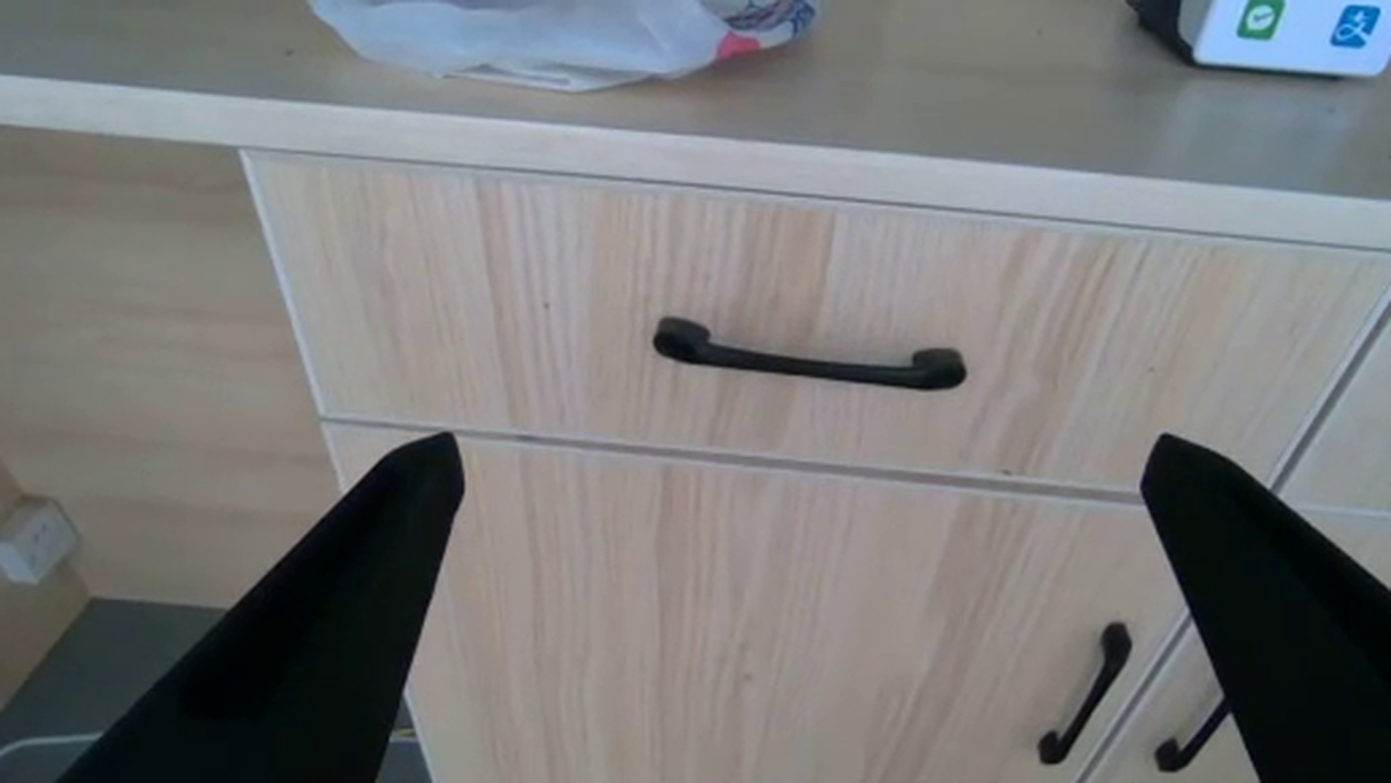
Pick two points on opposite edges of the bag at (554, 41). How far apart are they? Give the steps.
Real size ≈ 17.1 cm
Opposite edges: (347, 41), (787, 41)
Size in pixels = 787 - 347 = 440 px
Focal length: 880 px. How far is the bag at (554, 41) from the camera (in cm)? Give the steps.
Distance = focal length × real size / size in pixels = 880 × 17.1 / 440 = 34.2 cm
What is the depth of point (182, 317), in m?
0.913
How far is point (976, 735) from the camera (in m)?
0.577
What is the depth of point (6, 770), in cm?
115.7
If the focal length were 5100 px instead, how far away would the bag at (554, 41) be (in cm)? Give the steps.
Distance = focal length × real size / size in pixels = 5100 × 17.1 / 440 = 198.2 cm
